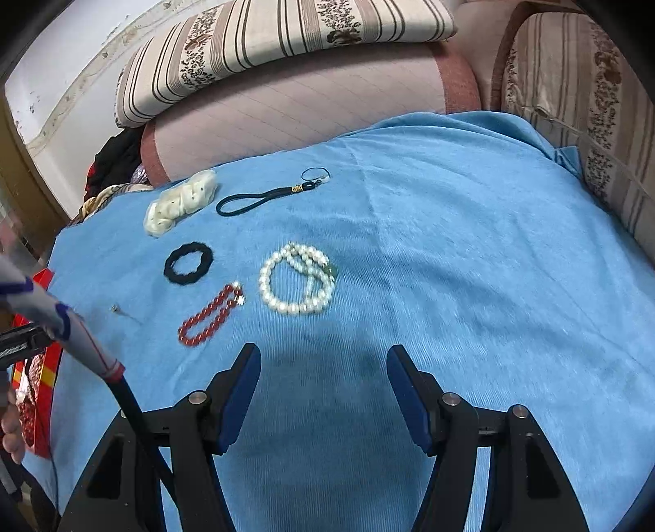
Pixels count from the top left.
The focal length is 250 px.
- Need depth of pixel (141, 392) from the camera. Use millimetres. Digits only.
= 167
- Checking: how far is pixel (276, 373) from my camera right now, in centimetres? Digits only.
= 16.2
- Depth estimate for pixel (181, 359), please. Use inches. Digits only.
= 7.2
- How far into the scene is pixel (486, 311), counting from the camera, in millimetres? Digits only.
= 142
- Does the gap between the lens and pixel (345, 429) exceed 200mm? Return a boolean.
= false
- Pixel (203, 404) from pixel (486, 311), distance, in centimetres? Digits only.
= 16.7
